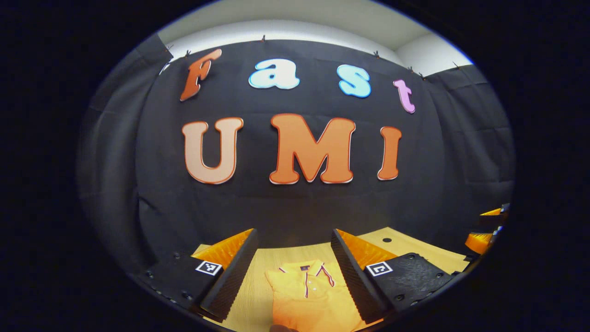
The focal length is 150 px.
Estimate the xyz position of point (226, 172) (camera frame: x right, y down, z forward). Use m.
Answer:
(-0.301, 0.018, 0.604)

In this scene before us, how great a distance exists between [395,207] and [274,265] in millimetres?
825

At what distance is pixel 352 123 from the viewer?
654 millimetres

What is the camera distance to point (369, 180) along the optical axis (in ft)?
2.337

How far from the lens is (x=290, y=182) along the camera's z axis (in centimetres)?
64.5

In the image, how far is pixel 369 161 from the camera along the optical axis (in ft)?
2.291

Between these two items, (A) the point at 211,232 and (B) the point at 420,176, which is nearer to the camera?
(A) the point at 211,232

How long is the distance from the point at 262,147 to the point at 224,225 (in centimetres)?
47.5

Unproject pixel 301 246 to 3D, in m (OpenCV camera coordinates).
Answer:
(0.036, 0.479, 0.697)

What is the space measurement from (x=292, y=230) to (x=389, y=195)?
2.039 feet

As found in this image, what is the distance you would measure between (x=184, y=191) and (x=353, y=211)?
886 mm

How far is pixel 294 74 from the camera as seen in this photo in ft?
1.974

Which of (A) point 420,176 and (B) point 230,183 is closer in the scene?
(B) point 230,183

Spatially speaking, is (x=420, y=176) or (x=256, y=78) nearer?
(x=256, y=78)

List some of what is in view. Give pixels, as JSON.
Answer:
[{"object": "orange polo shirt", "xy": [309, 295]}]

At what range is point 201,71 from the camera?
0.559 metres

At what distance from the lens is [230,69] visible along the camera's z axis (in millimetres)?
568

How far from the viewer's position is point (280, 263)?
0.535m
